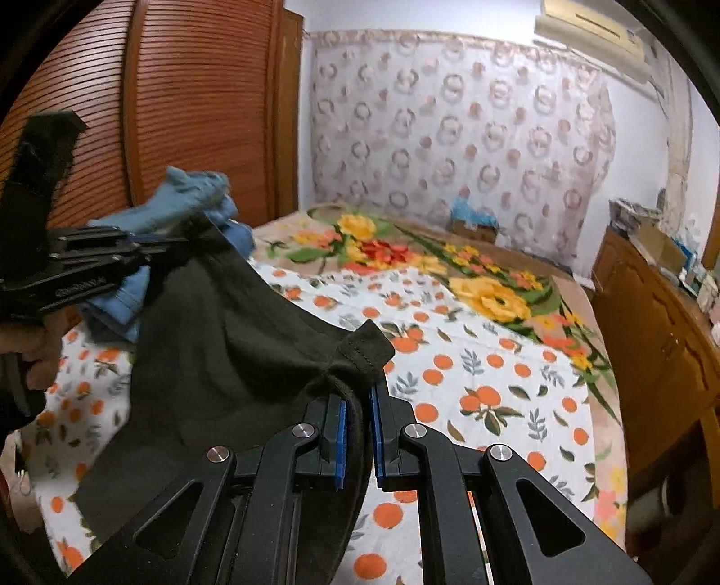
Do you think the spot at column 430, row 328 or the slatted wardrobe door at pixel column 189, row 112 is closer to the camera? The spot at column 430, row 328.
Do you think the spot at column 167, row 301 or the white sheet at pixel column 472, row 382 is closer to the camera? The spot at column 167, row 301.
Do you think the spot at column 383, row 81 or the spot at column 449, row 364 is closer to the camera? The spot at column 449, row 364.
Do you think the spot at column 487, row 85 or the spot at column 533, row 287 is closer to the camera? The spot at column 533, row 287.
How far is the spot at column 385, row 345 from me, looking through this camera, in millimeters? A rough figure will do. Roughly 119 millimeters.
